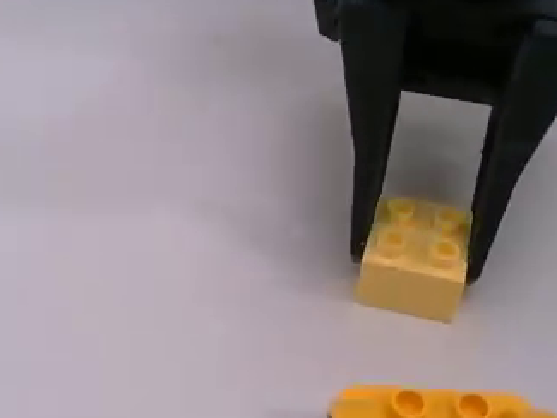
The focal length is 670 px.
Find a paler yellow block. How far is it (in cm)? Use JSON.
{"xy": [415, 254], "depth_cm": 21.2}
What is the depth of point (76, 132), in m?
0.275
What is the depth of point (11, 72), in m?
0.304
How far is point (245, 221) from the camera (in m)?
0.245
